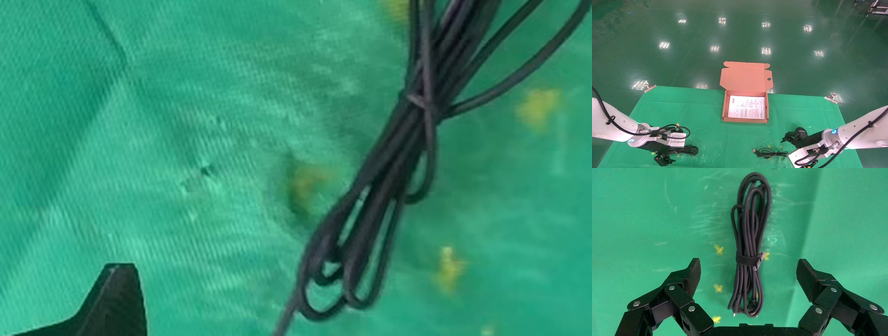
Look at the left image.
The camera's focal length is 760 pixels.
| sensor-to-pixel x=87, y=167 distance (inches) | 8.1 |
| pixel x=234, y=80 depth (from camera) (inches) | 8.3 |
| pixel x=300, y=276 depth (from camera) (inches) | 8.6 |
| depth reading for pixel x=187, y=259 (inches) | 8.5 |
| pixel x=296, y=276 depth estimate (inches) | 8.8 |
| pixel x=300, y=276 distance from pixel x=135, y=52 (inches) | 3.0 |
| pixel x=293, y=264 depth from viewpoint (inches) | 8.8 |
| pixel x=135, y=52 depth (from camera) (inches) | 8.1 |
